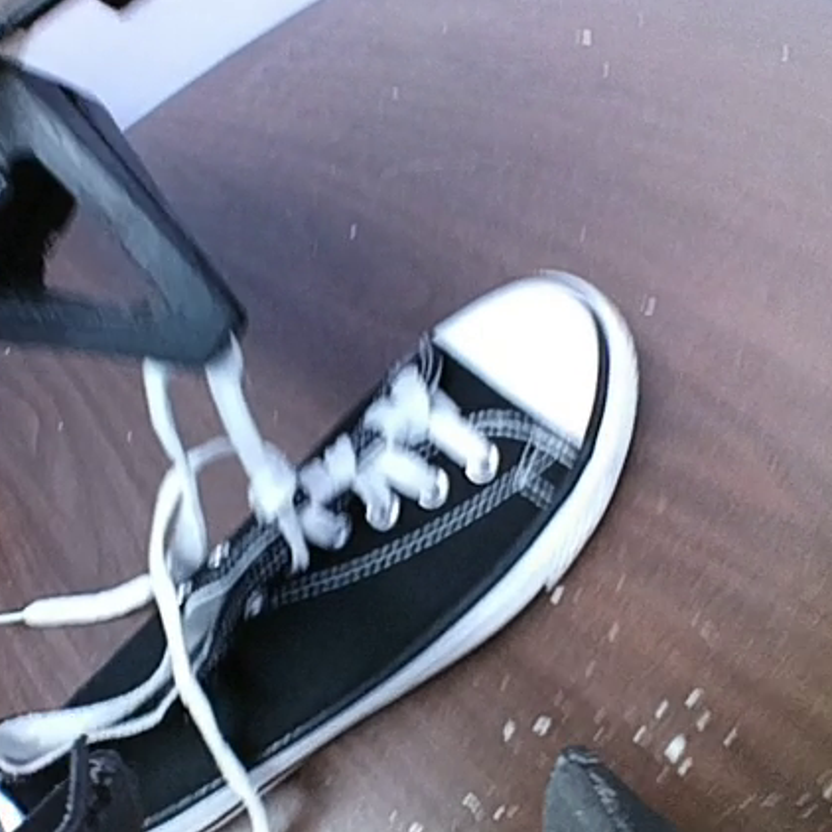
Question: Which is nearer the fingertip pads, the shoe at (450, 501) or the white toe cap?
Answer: the shoe

